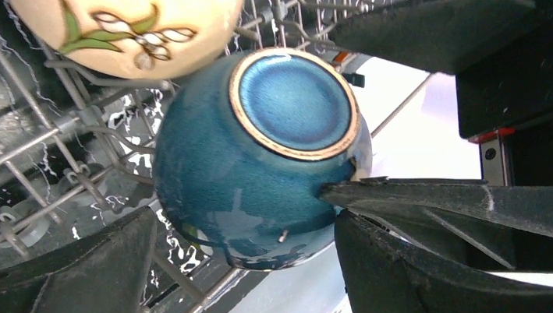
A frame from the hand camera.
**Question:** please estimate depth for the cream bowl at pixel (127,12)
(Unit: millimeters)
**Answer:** 125mm

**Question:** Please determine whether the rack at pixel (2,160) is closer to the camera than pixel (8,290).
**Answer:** nope

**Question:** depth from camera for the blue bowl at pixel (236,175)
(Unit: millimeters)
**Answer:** 137mm

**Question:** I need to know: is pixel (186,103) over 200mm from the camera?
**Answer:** nope

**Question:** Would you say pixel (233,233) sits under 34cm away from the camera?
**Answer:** yep

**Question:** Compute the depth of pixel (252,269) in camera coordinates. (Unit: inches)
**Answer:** 6.5in

